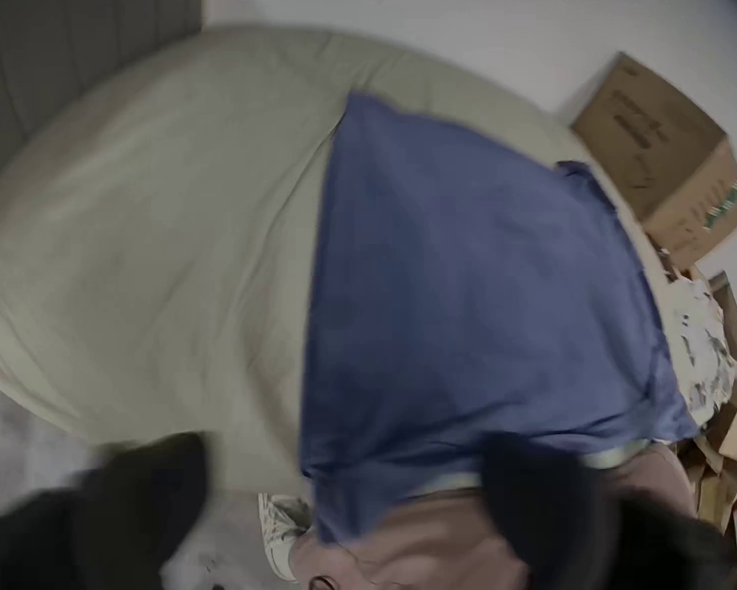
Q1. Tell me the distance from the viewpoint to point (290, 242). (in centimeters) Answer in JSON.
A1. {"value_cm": 20.6}

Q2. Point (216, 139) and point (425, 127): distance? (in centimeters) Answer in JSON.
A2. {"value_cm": 26.6}

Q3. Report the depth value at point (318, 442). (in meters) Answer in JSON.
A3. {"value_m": 0.143}

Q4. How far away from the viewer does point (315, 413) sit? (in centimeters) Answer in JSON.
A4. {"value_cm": 15.3}

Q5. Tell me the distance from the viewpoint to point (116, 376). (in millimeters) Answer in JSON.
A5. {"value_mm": 124}

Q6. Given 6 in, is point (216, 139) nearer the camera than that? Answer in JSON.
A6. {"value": false}

